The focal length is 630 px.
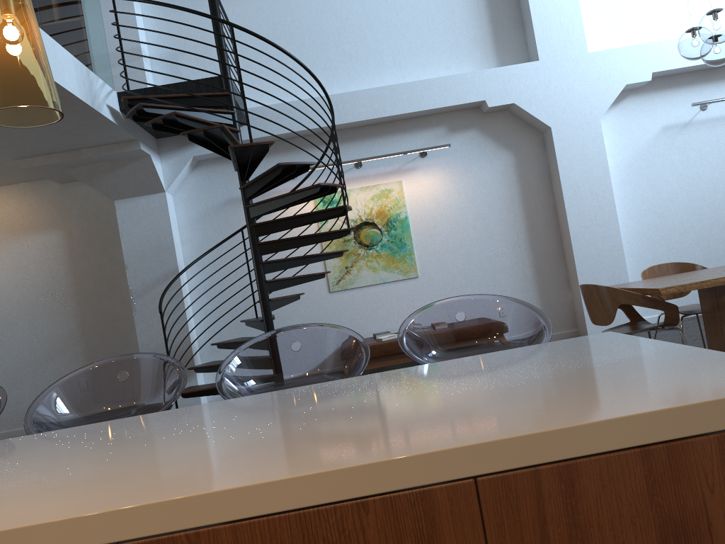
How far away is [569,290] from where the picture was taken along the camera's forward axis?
7728 mm

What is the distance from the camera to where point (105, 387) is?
7.60ft

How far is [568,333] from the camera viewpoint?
7707mm

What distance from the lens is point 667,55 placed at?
7512 millimetres

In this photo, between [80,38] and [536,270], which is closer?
[80,38]

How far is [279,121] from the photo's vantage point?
7358 mm

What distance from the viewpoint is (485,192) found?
7719 millimetres

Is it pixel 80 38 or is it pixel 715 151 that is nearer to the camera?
pixel 80 38

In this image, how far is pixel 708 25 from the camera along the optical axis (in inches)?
169

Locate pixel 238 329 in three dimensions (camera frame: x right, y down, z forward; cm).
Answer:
(-150, 69, 760)

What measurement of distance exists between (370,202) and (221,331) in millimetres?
2386

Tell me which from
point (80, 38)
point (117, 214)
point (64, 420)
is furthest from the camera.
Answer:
point (117, 214)

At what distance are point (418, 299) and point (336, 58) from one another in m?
3.11

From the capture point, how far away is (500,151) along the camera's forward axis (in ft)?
25.4

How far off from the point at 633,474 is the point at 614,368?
40cm

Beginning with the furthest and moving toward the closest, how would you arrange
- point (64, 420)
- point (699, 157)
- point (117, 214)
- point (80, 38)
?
point (699, 157), point (117, 214), point (80, 38), point (64, 420)

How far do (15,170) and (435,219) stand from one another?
4.80m

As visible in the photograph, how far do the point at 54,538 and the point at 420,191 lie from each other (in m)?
6.98

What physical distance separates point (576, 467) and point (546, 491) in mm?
61

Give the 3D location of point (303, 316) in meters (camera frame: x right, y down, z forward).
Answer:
(-0.72, 0.54, 7.62)

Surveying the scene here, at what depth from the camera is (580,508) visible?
0.98 meters

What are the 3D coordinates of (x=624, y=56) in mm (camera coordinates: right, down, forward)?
(3132, -2574, 7497)

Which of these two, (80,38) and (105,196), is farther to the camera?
(105,196)
